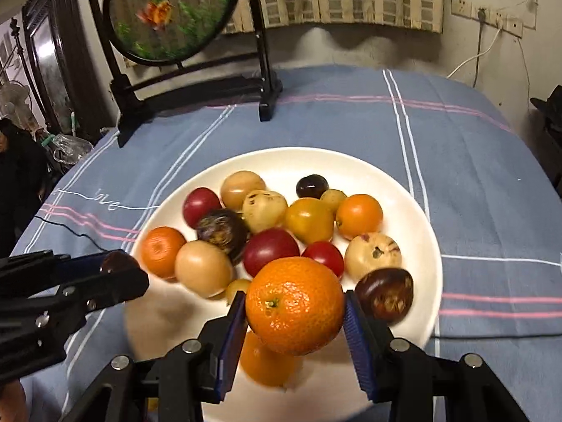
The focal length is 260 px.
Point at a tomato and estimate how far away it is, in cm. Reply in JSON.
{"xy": [324, 252], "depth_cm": 17.9}
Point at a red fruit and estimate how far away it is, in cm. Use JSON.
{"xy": [273, 243], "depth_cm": 17.5}
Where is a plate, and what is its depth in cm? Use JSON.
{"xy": [326, 395], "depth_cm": 13.2}
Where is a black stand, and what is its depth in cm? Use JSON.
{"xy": [137, 112], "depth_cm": 45.9}
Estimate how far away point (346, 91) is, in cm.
39.9
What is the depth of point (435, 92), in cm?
37.0
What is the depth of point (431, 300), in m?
0.145
